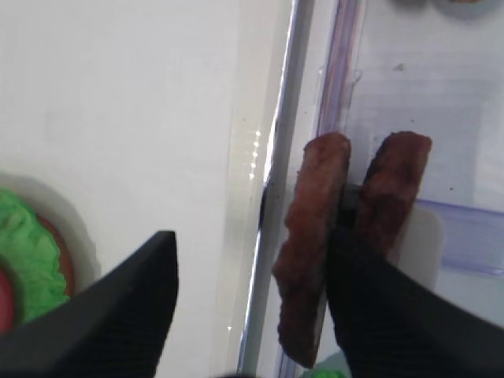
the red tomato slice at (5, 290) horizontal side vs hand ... left
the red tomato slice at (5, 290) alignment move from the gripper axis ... left: 13.4 cm, then down: 6.6 cm
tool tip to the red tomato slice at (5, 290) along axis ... 6.9 cm
